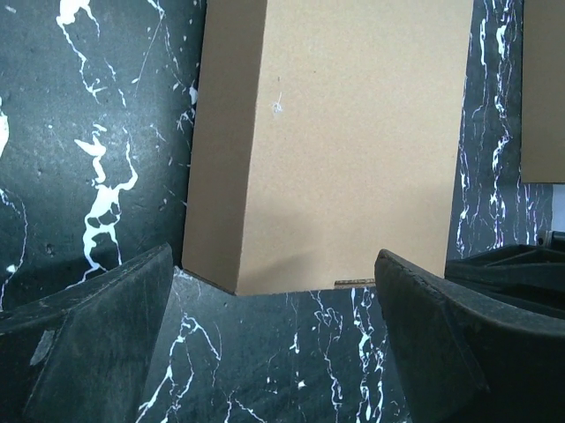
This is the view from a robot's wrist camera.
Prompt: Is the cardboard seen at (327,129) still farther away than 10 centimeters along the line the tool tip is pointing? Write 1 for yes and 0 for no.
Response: 0

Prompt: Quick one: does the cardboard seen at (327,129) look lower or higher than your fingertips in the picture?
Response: In the picture, the cardboard seen at (327,129) appears higher than the fingertips.

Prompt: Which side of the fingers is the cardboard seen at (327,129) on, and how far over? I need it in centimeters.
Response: Estimate: 2.7 centimeters right.

